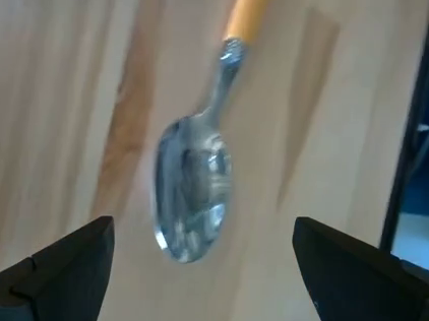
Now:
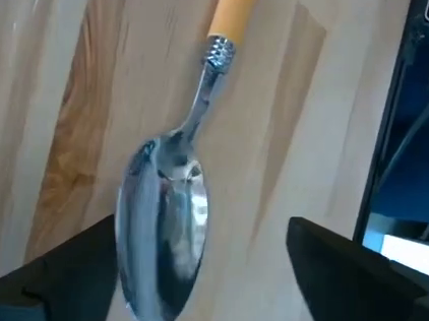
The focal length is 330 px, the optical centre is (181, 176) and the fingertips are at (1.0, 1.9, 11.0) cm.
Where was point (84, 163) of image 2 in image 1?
[135, 134]
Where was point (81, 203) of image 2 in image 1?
[132, 164]
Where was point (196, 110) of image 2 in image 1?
[216, 99]
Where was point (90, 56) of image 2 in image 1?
[138, 55]
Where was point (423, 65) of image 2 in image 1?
out of view
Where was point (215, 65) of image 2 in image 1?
[228, 64]
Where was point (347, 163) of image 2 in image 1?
[370, 151]
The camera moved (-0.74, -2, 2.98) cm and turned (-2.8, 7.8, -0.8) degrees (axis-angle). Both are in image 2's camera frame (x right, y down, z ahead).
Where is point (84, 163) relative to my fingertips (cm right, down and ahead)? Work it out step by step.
Match in image 1: (135, 134)
Lens distortion: small
With the camera's turn undone = (135, 134) rotated by (2.8, -7.8, 0.8) degrees = (88, 115)
Parallax in y = 115 − 163 = -48 px
Pixels from centre = 115 − 176 = -61 px
Depth = (focal length × move down − pixels from centre × move ahead) / parallax = (330 × (-2) − (-61) × 2.98) / (-48) = (-660 − (-181.78)) / (-48) = -478.22 / (-48) = 10.0 cm
Right of the camera = (x − centre x) × depth / focal length = (84 − 181) × 10.0 / 330 = -2.9 cm
Down from the camera = (y − centre y) × depth / focal length = (163 − 176) × 10.0 / 330 = -0.4 cm
From the fingertips = (right, down, depth) − fingertips = (-2.9, -0.4, 10.0) − (1.0, 1.9, 11.0) = (-3.9, -2.3, -1.0) cm
Is that point where the fingertips would close? no
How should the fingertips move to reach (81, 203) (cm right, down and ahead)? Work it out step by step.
Match in image 1: (132, 164)
Lens distortion: small
With the camera's turn undone = (132, 164) rotated by (2.8, -7.8, 0.8) degrees = (85, 146)
Parallax in y = 146 − 203 = -57 px
Pixels from centre = 146 − 176 = -30 px
Depth = (focal length × move down − pixels from centre × move ahead) / parallax = (330 × (-2) − (-30) × 2.98) / (-57) = (-660 − (-89.4)) / (-57) = -570.6 / (-57) = 10.0 cm
Right of the camera = (x − centre x) × depth / focal length = (81 − 181) × 10.0 / 330 = -3.0 cm
Down from the camera = (y − centre y) × depth / focal length = (203 − 176) × 10.0 / 330 = 0.8 cm
From the fingertips = (right, down, depth) − fingertips = (-3.0, 0.8, 10.0) − (1.0, 1.9, 11.0) = (-4.0, -1.1, -1.0) cm
Is that point where the fingertips would close? maybe
